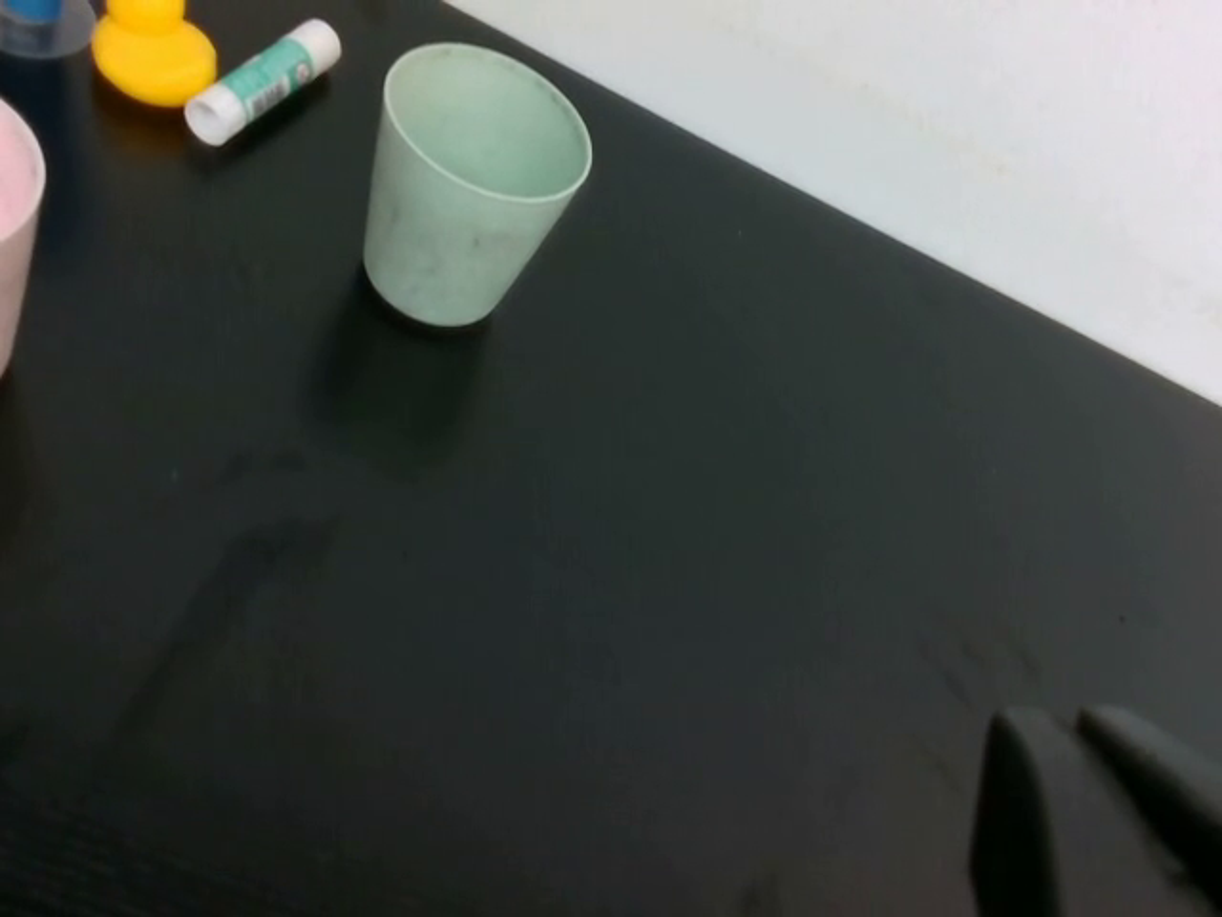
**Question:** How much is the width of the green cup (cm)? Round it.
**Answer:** 8 cm

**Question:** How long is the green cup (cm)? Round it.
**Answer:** 12 cm

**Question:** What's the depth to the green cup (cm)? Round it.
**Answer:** 54 cm

